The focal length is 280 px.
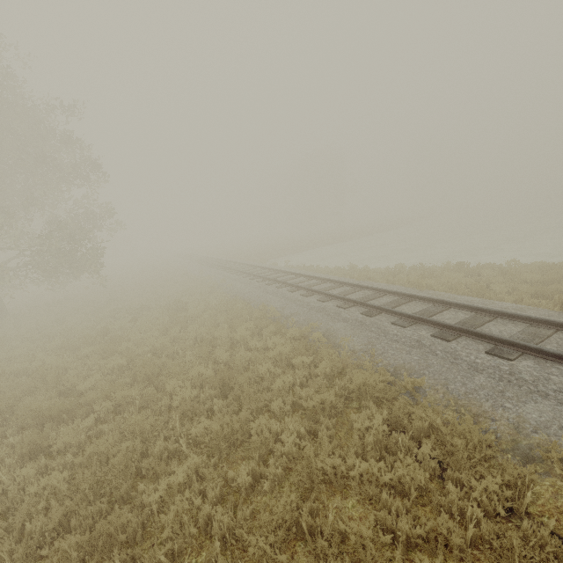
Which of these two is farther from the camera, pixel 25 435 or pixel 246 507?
pixel 25 435

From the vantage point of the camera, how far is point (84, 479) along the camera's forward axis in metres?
4.41

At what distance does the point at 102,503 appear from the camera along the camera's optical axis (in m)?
4.32

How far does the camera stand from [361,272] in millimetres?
14492

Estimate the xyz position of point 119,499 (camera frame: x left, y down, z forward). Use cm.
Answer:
(255, 343, 443)

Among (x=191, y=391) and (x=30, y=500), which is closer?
(x=30, y=500)

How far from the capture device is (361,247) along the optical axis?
32.2m

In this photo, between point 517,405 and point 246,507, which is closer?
point 246,507

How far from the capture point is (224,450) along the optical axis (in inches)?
188

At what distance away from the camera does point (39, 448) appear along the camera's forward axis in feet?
18.5

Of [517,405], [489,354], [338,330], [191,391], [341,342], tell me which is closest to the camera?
[517,405]

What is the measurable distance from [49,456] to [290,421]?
506 cm

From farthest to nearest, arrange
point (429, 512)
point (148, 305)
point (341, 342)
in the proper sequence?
point (148, 305)
point (341, 342)
point (429, 512)

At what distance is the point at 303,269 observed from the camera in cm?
1955

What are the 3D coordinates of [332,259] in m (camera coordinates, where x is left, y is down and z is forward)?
(-4.78, -2.00, 26.12)

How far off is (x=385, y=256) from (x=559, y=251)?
10.8 meters

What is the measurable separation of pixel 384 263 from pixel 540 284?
1168 cm

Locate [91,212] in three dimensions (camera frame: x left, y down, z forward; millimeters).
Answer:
(13258, -4830, 19688)

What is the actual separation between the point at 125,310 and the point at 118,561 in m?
14.4

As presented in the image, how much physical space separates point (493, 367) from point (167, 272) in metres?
28.3
